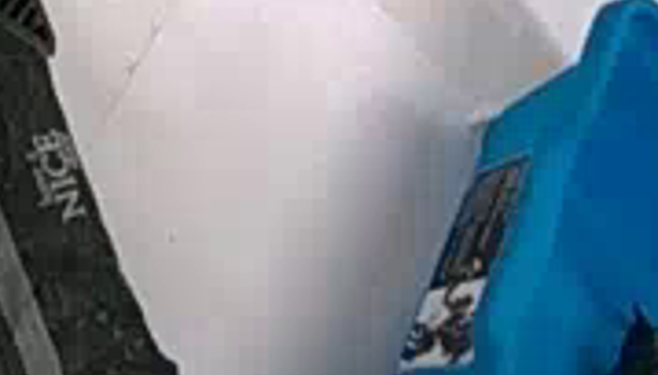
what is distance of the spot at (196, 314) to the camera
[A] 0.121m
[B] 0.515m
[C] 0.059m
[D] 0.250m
D
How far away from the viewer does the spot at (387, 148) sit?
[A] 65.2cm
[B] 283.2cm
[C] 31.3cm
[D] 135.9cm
C
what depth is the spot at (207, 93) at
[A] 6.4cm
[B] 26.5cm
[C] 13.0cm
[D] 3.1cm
B
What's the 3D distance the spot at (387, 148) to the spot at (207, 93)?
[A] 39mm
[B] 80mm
B
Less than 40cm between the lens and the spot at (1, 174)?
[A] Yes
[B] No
A
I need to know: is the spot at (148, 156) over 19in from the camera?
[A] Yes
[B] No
B
